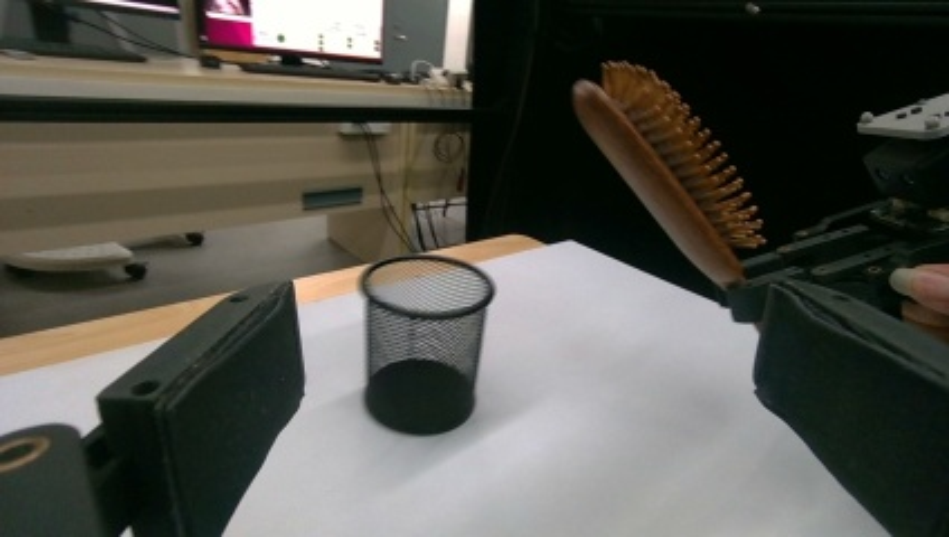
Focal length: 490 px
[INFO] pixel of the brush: (670, 168)
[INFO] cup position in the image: (428, 341)
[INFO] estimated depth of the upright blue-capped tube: No upright blue-capped tube in this image.
